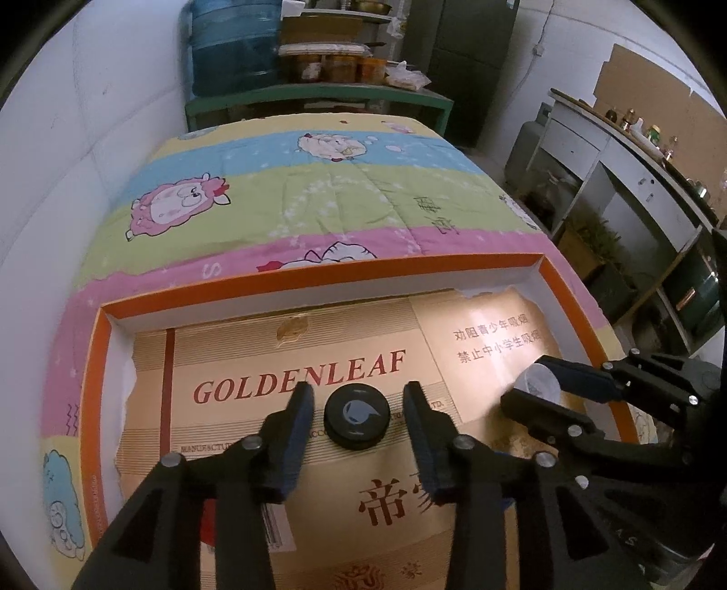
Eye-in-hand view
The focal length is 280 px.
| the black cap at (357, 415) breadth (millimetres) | 28 |
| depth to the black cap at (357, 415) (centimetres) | 11.2 |
